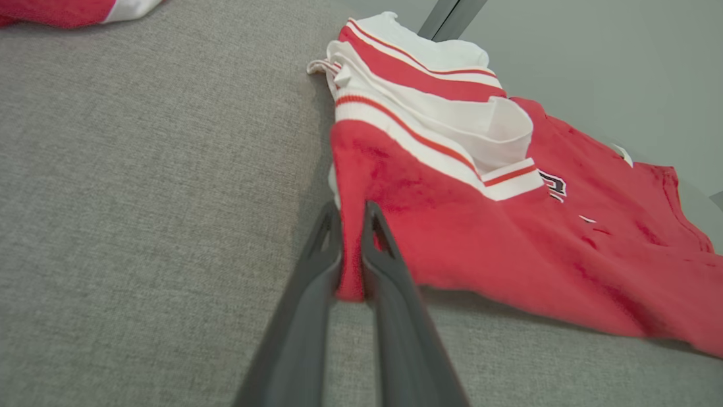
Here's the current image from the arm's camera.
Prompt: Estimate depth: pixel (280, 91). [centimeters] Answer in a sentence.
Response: It's roughly 18.7 centimeters from the lens.

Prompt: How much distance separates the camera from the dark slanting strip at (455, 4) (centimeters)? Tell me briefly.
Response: Maybe 55.7 centimeters.

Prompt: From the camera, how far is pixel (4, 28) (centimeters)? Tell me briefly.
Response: Around 13.2 centimeters.

